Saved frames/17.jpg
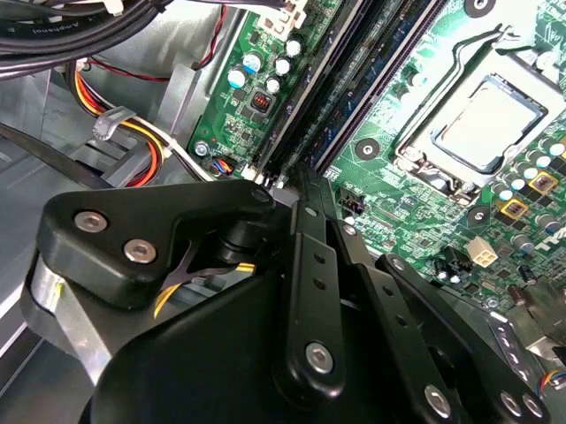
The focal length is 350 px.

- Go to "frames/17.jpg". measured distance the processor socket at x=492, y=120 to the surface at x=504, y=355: 14.8 centimeters
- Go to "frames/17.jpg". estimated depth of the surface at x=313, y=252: 9.7 centimeters
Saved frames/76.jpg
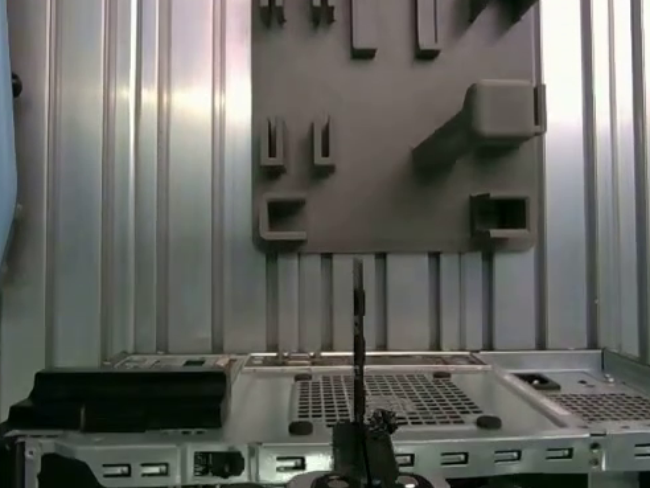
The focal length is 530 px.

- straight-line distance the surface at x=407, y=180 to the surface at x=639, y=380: 20.0 centimeters
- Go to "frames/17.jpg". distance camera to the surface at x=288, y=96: 15.5 centimeters
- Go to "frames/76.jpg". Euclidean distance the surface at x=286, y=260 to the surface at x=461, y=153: 14.3 centimeters
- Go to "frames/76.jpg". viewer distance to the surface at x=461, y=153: 32.8 centimeters
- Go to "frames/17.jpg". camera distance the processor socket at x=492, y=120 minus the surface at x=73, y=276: 8.8 centimeters
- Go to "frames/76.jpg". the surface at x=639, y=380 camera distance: 33.4 centimeters
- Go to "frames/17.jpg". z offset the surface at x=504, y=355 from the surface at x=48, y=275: 14.0 centimeters
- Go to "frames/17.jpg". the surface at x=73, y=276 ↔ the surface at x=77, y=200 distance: 1.8 centimeters
